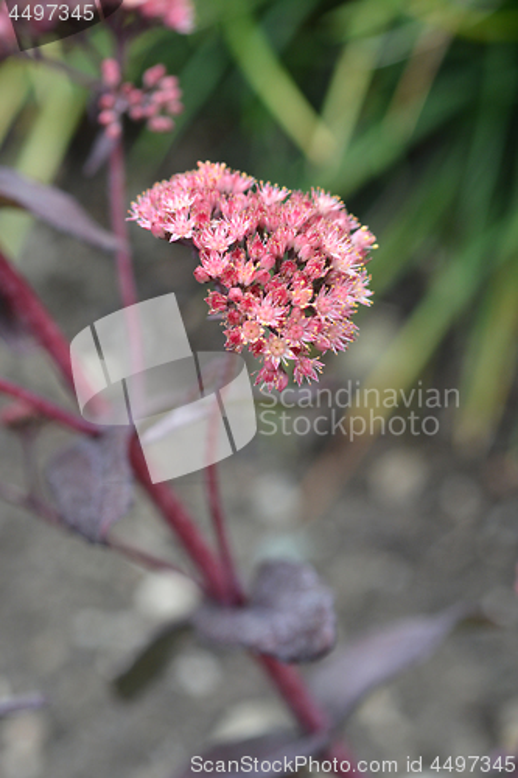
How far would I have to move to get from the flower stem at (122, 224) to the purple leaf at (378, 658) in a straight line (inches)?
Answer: 7.1 in.
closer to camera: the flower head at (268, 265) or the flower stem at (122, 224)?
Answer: The flower head.
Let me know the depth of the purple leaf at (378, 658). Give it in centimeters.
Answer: 38.1 cm.
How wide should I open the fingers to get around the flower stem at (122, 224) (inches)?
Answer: 0.2 in.
